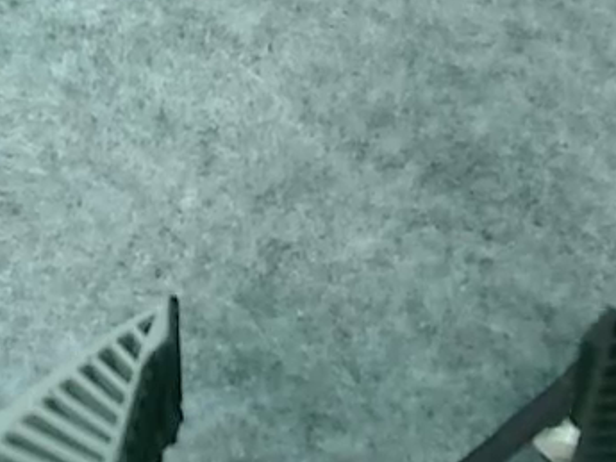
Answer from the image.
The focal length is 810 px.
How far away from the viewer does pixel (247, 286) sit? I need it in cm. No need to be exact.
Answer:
Depth: 16 cm.
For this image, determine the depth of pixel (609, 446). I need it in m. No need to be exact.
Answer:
The camera is 0.10 m from pixel (609, 446).
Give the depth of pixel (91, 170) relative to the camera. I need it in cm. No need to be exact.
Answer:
Its depth is about 16 cm.
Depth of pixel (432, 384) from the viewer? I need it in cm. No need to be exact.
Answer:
The camera is 16 cm from pixel (432, 384).
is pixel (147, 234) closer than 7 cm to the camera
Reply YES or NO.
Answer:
NO
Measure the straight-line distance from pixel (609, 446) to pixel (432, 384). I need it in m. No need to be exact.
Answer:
approx 0.07 m
